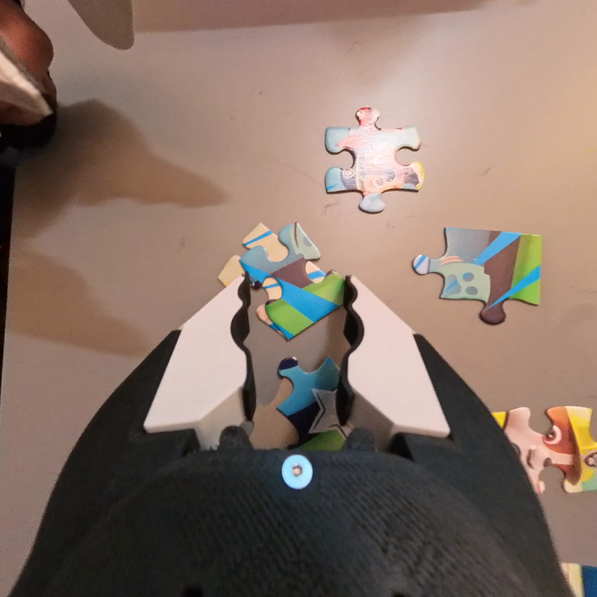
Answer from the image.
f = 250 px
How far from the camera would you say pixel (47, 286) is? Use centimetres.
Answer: 16.1 centimetres
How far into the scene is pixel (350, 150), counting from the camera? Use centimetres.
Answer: 16.2 centimetres
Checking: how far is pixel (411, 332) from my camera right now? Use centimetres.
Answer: 9.1 centimetres
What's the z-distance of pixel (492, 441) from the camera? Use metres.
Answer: 0.059 metres
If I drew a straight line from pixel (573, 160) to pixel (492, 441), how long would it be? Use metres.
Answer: 0.200 metres
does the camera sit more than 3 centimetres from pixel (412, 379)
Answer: Yes
